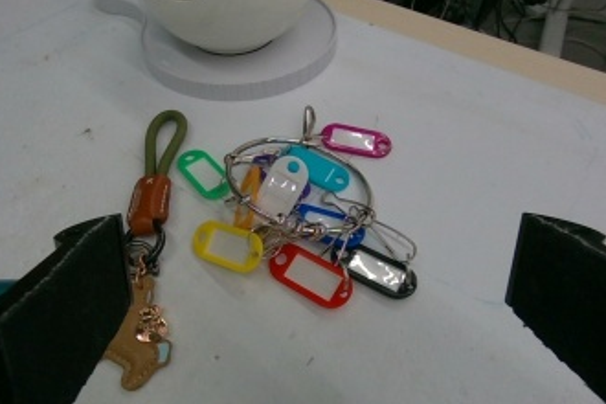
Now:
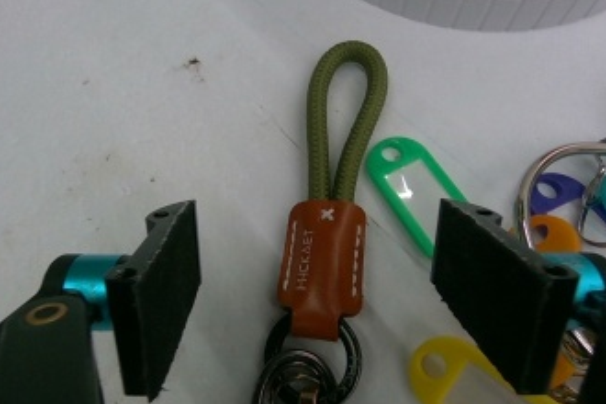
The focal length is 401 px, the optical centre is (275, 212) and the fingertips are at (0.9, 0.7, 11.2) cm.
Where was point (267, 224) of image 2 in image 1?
[125, 195]
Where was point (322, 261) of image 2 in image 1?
[147, 201]
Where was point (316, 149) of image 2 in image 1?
[149, 158]
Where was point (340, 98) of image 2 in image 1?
[164, 136]
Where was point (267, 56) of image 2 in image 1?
[127, 123]
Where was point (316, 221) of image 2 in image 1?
[144, 184]
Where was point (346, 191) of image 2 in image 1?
[162, 173]
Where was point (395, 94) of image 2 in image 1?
[194, 132]
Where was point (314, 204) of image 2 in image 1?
[144, 178]
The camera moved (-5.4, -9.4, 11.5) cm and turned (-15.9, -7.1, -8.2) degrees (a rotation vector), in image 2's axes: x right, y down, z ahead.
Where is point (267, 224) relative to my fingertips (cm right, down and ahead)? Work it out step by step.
Match in image 1: (125, 195)
Lens distortion: small
Without the rotation = (125, 195) rotated by (15.9, 7.1, 8.2) degrees = (185, 64)
Disparity in y = 64 - 224 = -160 px
Pixels from centre = 64 - 212 = -148 px
Depth = (focal length * move down - pixels from centre * move ahead) / disparity = (401 * (-9.4) - (-148) * 11.5) / (-160) = (-3769.4 - (-1702)) / (-160) = -2067.4 / (-160) = 12.9 cm
Right of the camera = (x - centre x) * depth / focal length = (267 - 275) * 12.9 / 401 = -0.3 cm
Down from the camera = (y - centre y) * depth / focal length = (224 - 212) * 12.9 / 401 = 0.4 cm
Offset = (right, down, depth) - fingertips = (-0.3, 0.4, 12.9) - (0.9, 0.7, 11.2) = (-1.2, -0.3, 1.7) cm
If I closed now, would that point be between the fingertips? no
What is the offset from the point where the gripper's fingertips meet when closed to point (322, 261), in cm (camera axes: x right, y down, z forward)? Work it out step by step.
Match in image 1: (147, 201)
Lens distortion: small
Without the rotation = (147, 201) rotated by (15.9, 7.1, 8.2) degrees = (206, 73)
Disparity in y = 73 - 261 = -188 px
Pixels from centre = 73 - 212 = -139 px
Depth = (focal length * move down - pixels from centre * move ahead) / disparity = (401 * (-9.4) - (-139) * 11.5) / (-188) = (-3769.4 - (-1598.5)) / (-188) = -2170.9 / (-188) = 11.5 cm
Right of the camera = (x - centre x) * depth / focal length = (322 - 275) * 11.5 / 401 = 1.3 cm
Down from the camera = (y - centre y) * depth / focal length = (261 - 212) * 11.5 / 401 = 1.4 cm
Offset = (right, down, depth) - fingertips = (1.3, 1.4, 11.5) - (0.9, 0.7, 11.2) = (0.4, 0.7, 0.3) cm
If I closed now, would that point be between the fingertips? yes
